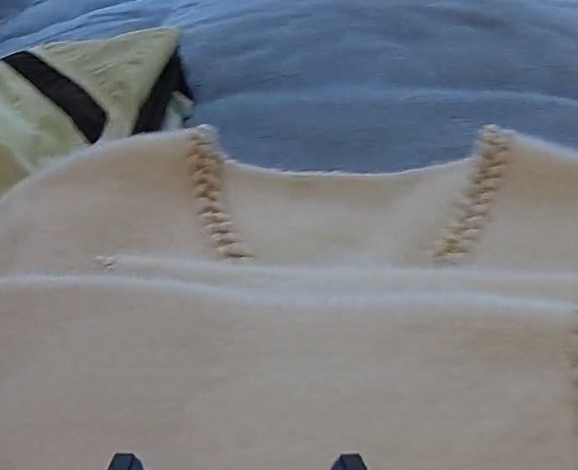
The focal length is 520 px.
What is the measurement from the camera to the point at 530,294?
0.20 metres

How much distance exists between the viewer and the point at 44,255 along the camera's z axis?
248 mm

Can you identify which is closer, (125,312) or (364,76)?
(125,312)

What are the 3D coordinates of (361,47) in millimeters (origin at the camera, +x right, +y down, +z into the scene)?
(62, -157, 407)

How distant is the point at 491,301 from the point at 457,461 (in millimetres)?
70

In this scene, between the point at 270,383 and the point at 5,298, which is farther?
the point at 5,298

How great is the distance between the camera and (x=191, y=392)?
18.1 centimetres

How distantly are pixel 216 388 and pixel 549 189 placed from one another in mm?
194

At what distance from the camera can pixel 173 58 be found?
1.217ft

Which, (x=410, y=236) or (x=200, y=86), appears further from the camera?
(x=200, y=86)

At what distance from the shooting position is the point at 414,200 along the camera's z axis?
0.27 metres

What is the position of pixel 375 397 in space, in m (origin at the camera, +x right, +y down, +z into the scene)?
(0.031, 0.056, 0.173)

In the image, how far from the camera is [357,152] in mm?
309

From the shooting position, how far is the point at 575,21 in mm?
410

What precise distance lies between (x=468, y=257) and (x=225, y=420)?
133 mm

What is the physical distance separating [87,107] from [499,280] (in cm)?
30.0

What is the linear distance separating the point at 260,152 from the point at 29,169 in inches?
6.45

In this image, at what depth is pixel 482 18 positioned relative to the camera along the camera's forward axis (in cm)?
42.2

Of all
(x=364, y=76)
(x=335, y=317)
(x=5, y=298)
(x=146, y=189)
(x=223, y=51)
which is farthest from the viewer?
(x=223, y=51)

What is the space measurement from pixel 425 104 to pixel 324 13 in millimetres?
186

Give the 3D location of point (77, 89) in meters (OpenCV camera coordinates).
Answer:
(-0.165, -0.123, 0.380)

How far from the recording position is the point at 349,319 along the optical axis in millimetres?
201

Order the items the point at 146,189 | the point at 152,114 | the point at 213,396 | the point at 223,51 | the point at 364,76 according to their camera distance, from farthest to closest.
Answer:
the point at 223,51 → the point at 364,76 → the point at 152,114 → the point at 146,189 → the point at 213,396
